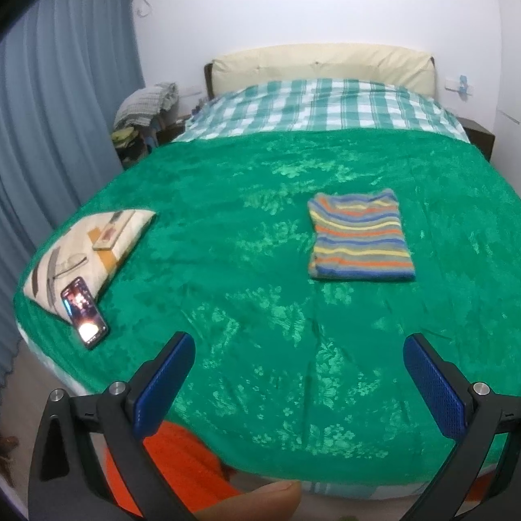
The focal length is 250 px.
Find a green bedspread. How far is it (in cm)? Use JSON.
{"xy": [261, 285], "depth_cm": 43.7}
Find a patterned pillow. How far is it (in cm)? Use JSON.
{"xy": [86, 247], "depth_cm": 48.3}
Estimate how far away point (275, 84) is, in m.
1.378
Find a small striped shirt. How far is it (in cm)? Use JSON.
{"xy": [360, 236], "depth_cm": 48.8}
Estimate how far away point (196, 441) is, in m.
0.257
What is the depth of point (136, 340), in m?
0.368
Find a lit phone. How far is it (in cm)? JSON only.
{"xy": [84, 312], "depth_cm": 36.9}
